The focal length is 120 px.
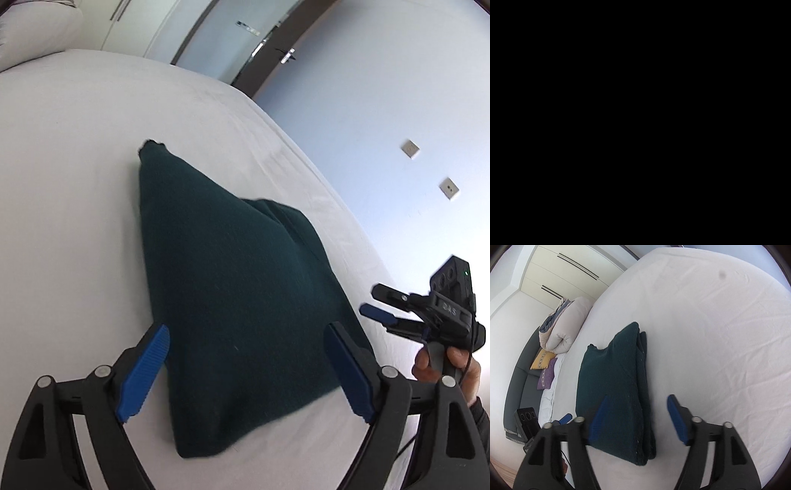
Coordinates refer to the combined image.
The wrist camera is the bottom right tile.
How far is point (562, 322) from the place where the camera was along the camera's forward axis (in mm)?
1000

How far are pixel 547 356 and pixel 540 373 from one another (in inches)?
11.82

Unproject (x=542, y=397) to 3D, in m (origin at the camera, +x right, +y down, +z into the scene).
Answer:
(-1.264, 0.394, 1.135)

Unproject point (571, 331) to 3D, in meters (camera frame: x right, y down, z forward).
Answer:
(-0.693, -0.387, 1.050)

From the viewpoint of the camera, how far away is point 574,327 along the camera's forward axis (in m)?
1.071

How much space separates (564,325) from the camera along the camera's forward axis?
999mm

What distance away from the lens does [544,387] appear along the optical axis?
119.4cm

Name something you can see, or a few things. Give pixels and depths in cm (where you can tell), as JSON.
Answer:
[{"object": "grey headboard", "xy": [524, 386]}, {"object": "white sheet", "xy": [715, 339]}, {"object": "rolled duvet", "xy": [565, 326], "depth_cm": 100.6}]

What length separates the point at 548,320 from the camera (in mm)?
1041

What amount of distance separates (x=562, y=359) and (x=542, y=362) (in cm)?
43.7

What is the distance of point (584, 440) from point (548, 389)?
158.1 centimetres

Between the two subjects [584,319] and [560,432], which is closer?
[560,432]

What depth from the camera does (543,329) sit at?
1019 mm

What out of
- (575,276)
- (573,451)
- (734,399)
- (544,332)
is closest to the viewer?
(573,451)

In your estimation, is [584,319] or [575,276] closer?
[584,319]

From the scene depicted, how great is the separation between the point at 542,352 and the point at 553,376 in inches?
24.13

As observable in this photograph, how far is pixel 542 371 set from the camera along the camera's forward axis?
130.5 centimetres

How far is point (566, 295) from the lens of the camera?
205.3cm
